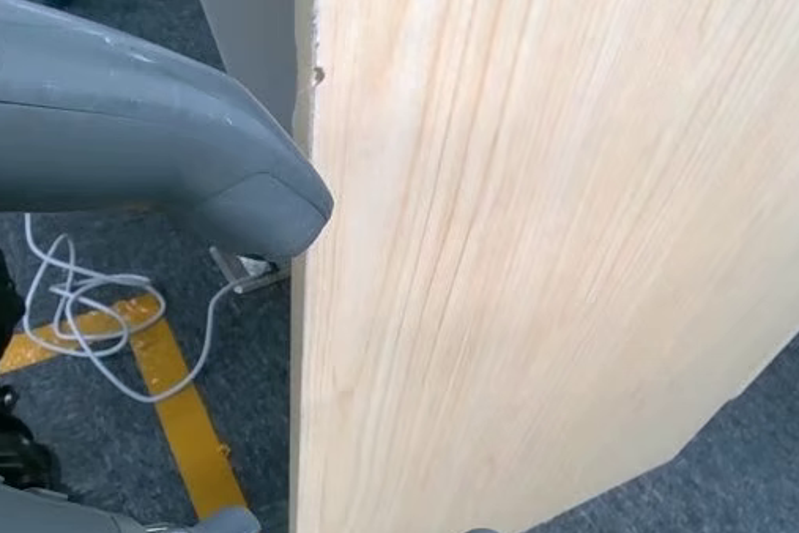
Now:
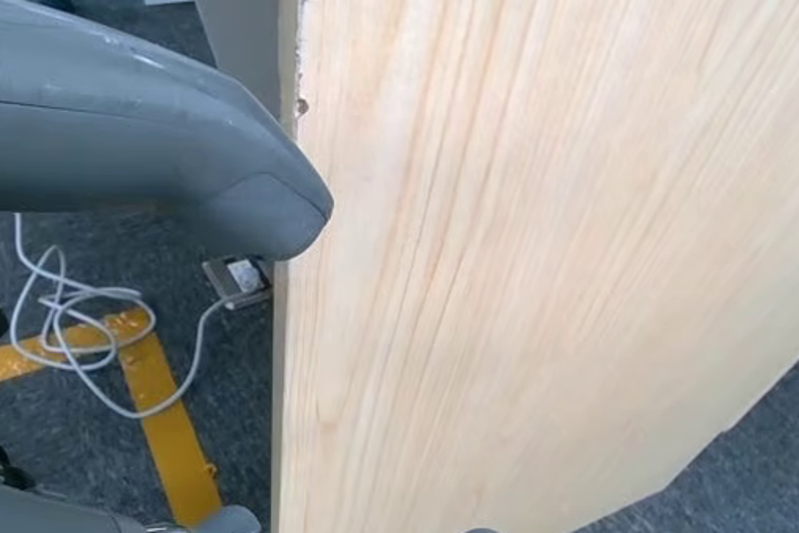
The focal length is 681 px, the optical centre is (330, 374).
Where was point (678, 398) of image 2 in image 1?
[685, 365]
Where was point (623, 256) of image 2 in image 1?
[628, 220]
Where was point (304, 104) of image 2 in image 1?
[321, 73]
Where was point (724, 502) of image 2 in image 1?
[732, 470]
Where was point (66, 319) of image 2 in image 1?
[78, 306]
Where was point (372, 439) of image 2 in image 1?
[387, 406]
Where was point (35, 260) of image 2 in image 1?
[45, 249]
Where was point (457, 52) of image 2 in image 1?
[466, 19]
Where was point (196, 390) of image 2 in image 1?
[207, 373]
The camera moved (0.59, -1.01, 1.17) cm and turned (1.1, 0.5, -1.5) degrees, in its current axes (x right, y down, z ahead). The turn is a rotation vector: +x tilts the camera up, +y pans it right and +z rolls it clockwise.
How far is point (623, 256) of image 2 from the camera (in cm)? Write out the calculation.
Same point in image 1: (628, 220)
Lens distortion: small
With the camera's turn undone = (628, 220) rotated by (-1.1, -0.5, 1.5) degrees = (623, 242)
Disparity in y = 242 - 256 = -14 px
Pixels from centre = 242 - 374 = -132 px
Depth = (focal length * move down - pixels from centre * move ahead) / disparity = (681 * (-1.01) - (-132) * 1.17) / (-14) = (-687.81 - (-154.44)) / (-14) = -533.37 / (-14) = 38.1 cm
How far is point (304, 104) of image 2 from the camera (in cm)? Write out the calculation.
Same point in image 1: (321, 73)
Lens distortion: small
With the camera's turn undone = (321, 73) rotated by (-1.1, -0.5, 1.5) degrees = (323, 88)
Disparity in x = 323 - 304 = 19 px
Pixels from centre = 323 - 330 = -7 px
Depth = (focal length * move right - pixels from centre * move ahead) / disparity = (681 * 0.59 - (-7) * 1.17) / 19 = (401.79 - (-8.19)) / 19 = 409.98 / 19 = 21.6 cm
